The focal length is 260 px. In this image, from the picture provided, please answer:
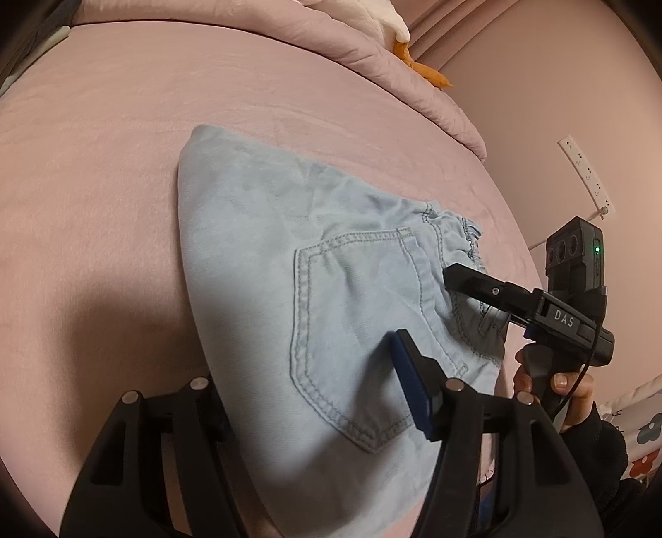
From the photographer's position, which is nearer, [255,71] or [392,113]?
[255,71]

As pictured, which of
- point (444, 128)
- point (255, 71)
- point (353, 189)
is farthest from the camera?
point (444, 128)

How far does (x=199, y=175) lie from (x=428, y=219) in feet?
0.491

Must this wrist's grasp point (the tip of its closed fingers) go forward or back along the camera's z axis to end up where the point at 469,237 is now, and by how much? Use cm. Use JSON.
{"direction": "forward", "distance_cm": 6.1}

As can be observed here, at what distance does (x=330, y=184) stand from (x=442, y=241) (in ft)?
0.305

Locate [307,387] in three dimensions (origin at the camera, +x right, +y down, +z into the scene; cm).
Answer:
(-0.9, 4.4, 8.4)

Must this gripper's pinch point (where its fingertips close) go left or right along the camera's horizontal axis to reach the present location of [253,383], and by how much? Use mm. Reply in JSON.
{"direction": "left", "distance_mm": 27}

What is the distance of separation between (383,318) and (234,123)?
0.501 feet

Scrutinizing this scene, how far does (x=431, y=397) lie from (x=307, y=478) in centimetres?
5.5

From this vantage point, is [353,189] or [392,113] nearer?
[353,189]

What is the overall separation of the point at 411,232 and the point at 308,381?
0.112 m

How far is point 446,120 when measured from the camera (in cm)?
55.6

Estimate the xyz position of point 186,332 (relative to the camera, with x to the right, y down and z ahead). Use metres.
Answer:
(-0.058, 0.026, 0.086)

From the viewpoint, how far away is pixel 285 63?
23.5 centimetres

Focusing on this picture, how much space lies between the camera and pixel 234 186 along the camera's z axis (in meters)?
0.100

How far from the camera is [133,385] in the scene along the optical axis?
0.064m

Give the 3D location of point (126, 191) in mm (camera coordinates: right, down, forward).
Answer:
(-95, -35, 82)

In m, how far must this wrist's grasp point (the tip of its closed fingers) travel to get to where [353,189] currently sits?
0.082

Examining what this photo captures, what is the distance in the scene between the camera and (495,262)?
0.332 m

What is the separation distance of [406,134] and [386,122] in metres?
0.047

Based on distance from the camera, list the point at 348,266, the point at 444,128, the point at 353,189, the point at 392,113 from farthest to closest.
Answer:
the point at 444,128
the point at 392,113
the point at 353,189
the point at 348,266

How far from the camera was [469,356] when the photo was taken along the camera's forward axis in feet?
0.499

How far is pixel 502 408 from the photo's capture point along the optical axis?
2.41 inches

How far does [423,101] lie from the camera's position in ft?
1.590

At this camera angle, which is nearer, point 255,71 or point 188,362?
point 188,362

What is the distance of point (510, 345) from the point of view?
242 millimetres

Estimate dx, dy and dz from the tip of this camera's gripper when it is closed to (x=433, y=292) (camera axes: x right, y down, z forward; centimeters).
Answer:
(6.4, -1.9, 2.1)
